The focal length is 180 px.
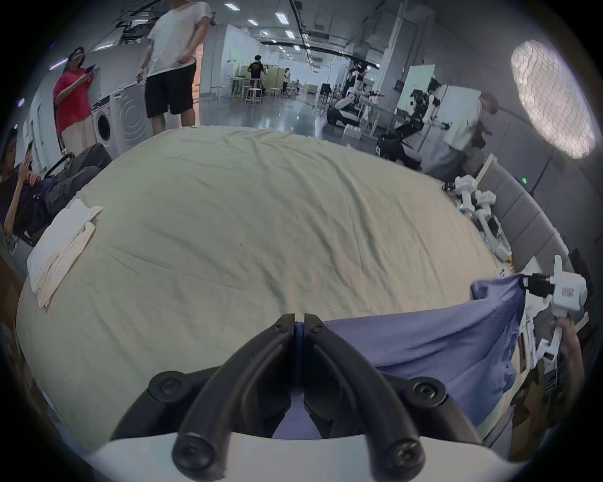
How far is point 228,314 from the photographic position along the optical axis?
20.5 cm

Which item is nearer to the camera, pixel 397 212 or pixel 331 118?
pixel 397 212

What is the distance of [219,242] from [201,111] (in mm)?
4636

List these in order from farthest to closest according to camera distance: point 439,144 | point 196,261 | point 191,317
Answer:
point 439,144
point 196,261
point 191,317

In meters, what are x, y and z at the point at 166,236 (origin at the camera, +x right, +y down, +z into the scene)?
(-0.237, -0.009, 0.255)

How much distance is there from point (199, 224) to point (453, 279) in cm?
57.8

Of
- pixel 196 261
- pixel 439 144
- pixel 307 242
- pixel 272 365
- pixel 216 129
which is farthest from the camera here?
pixel 439 144

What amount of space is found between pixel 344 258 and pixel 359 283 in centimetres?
5.2

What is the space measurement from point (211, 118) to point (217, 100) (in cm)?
237.7

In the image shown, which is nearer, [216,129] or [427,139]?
[216,129]

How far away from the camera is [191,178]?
1.215 ft

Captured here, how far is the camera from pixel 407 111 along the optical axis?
1.946m

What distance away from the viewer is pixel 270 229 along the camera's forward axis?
0.313m

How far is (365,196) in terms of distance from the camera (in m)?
0.461

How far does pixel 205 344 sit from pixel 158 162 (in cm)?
55.7

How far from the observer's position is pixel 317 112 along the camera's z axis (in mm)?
3902

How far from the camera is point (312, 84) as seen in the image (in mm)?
4247

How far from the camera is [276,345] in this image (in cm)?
7.6

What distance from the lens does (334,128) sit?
305.7 cm

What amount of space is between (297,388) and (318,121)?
416.2 centimetres

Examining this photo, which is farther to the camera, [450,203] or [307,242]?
[450,203]

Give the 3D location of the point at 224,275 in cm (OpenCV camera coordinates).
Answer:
(-11.2, 5.0, 23.8)

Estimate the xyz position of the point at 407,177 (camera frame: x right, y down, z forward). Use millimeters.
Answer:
(492, -300, 700)
